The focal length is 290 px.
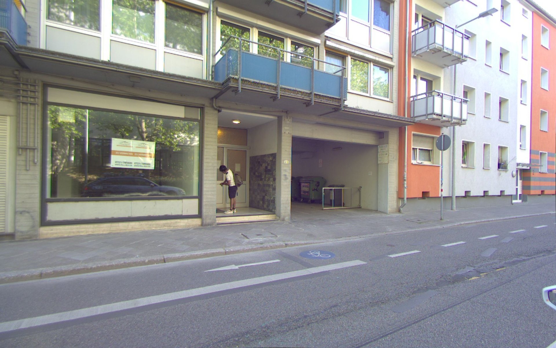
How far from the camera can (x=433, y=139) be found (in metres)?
11.2

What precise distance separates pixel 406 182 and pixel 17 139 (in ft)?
42.3

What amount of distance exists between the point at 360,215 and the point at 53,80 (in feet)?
32.8

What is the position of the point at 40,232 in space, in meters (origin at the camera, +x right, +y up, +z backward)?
(-5.39, -1.22, -6.42)

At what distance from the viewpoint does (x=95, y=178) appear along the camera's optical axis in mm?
18622

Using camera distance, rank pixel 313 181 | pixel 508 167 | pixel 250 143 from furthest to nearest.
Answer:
pixel 508 167, pixel 313 181, pixel 250 143

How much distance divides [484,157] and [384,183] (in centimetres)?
828

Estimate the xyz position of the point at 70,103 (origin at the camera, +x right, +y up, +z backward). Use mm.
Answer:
(-4861, 1616, -6618)

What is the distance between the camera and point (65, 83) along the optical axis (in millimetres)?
6614

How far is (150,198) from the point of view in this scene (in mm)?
7559

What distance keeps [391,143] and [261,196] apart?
6085 millimetres

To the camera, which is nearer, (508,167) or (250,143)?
(250,143)

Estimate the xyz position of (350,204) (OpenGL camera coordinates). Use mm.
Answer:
(3490, -1330, -14117)

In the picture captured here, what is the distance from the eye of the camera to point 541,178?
20.0 metres

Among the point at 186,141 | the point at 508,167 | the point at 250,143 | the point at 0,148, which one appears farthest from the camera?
the point at 508,167

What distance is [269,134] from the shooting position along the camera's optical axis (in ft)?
33.0

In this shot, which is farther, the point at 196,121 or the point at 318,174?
the point at 318,174

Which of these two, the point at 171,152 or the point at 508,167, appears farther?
the point at 508,167

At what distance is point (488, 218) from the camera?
11.6m

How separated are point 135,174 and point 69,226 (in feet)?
46.5

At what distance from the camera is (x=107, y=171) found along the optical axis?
18985 millimetres

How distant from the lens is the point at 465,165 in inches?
587

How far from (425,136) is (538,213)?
6137mm
